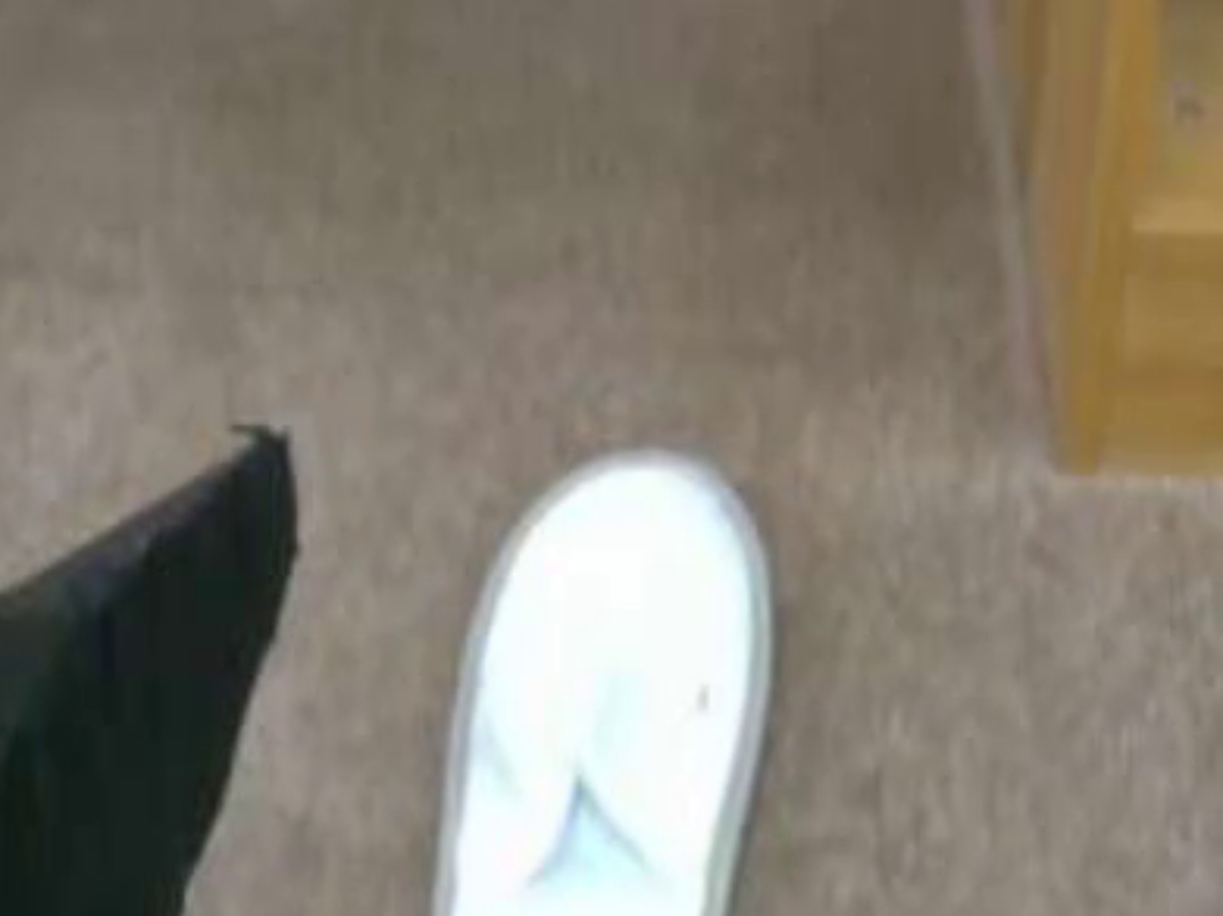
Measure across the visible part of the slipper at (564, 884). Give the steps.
Actual size ≈ 9.2 cm
Edge pixels: (436, 867), (727, 906)
Size in pixels = √((727 - 436)² + (906 - 867)²) = 294 px
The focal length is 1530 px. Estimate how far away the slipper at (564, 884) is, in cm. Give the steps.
Distance = focal length × actual size / size in pixels = 1530 × 9.2 / 294 = 47.9 cm
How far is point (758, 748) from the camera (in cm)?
52.8
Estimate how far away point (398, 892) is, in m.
0.50
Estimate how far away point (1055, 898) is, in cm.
49.0
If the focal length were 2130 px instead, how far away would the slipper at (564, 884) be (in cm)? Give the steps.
Distance = focal length × actual size / size in pixels = 2130 × 9.2 / 294 = 66.7 cm
